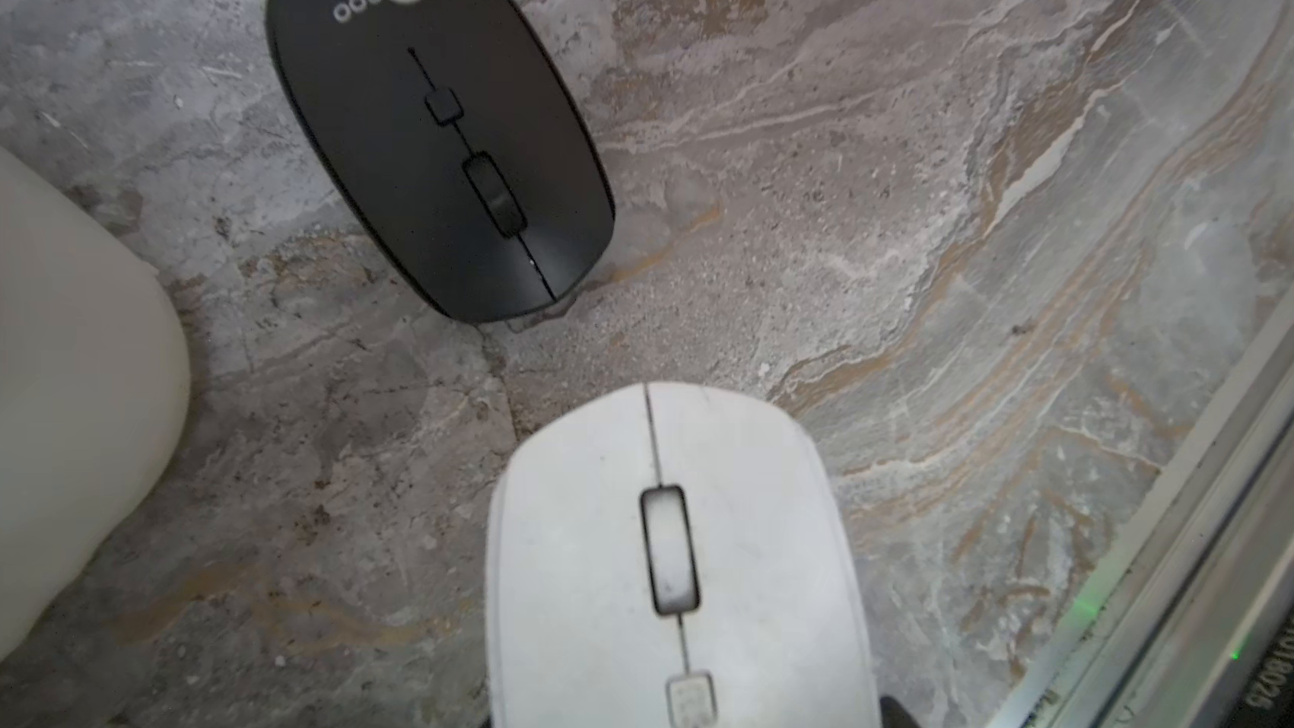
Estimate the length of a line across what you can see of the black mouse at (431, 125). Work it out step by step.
Real size ≈ 5.4 cm
Edge pixels: (335, 181), (548, 58)
Size in pixels = √((548 − 335)² + (181 − 58)²) = 246 px
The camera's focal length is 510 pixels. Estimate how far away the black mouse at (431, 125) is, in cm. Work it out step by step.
Depth = focal length × real size ÷ size in pixels = 510 × 5.4 ÷ 246 = 11.2 cm
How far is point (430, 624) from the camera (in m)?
0.12
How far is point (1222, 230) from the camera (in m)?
0.17
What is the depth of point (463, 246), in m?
0.11
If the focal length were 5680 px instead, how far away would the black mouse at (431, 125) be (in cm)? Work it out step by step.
Depth = focal length × real size ÷ size in pixels = 5680 × 5.4 ÷ 246 = 124.7 cm
